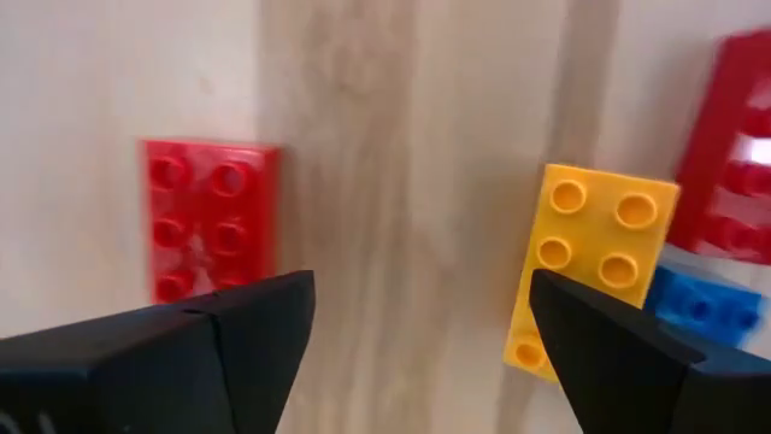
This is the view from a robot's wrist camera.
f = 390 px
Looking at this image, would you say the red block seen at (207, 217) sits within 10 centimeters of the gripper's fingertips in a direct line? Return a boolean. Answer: True
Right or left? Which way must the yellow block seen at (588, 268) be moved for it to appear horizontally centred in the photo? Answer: Left.
